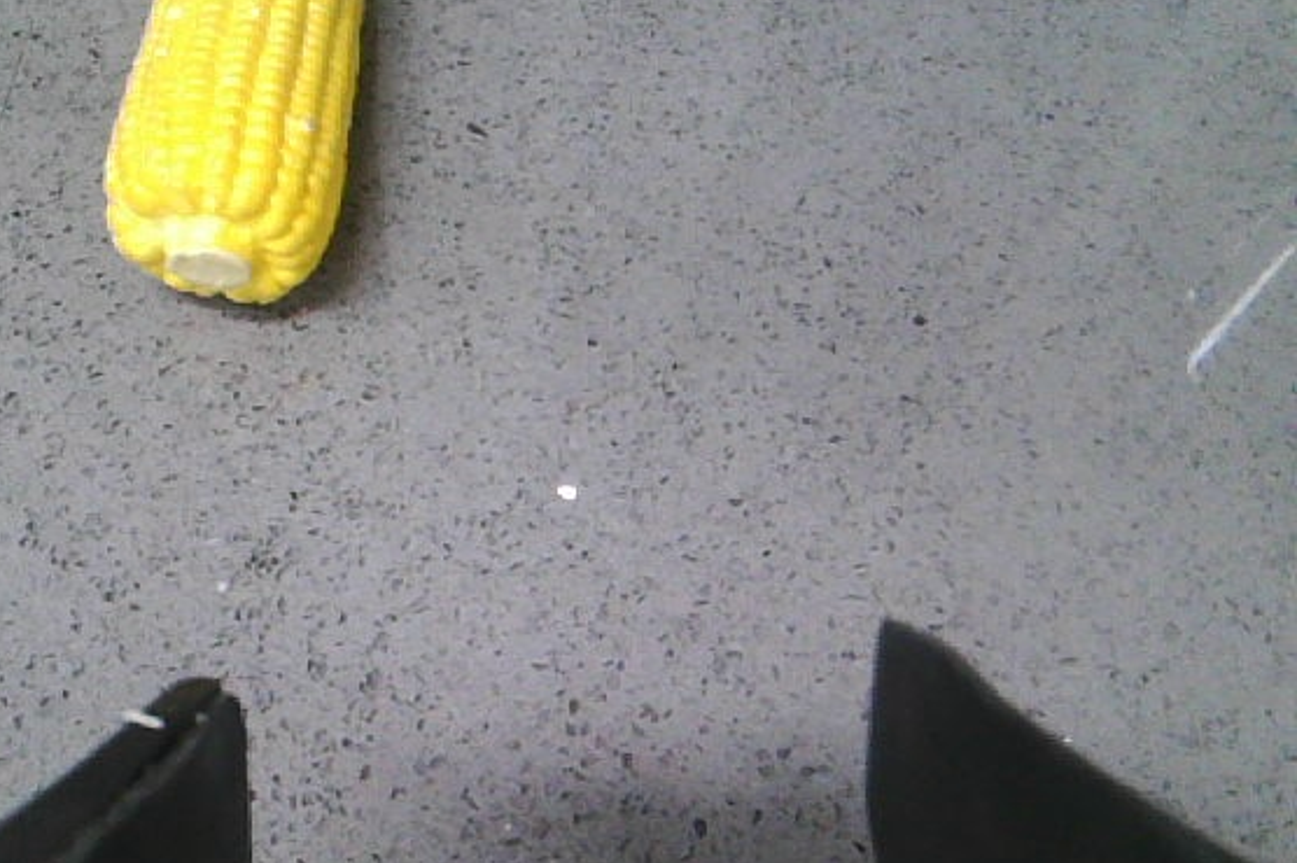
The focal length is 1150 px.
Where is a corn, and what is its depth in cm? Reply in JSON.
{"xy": [227, 162], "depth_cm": 24.3}
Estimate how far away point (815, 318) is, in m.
0.285
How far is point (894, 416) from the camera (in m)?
0.272
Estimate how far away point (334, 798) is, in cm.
22.1
